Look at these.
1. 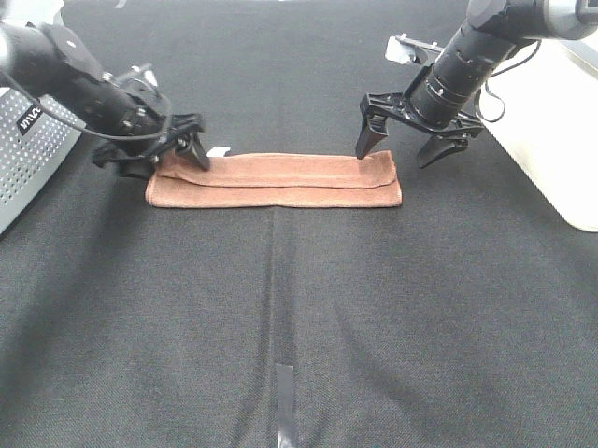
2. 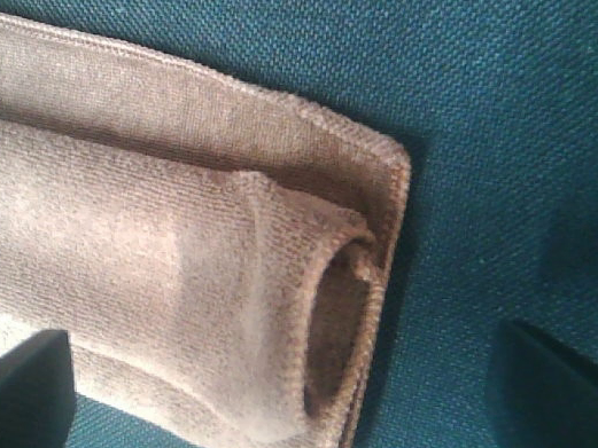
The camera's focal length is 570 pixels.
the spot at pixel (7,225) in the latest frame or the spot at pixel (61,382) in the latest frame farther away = spot at pixel (7,225) in the latest frame
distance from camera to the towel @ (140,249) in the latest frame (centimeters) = 14
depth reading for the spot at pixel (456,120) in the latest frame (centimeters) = 14
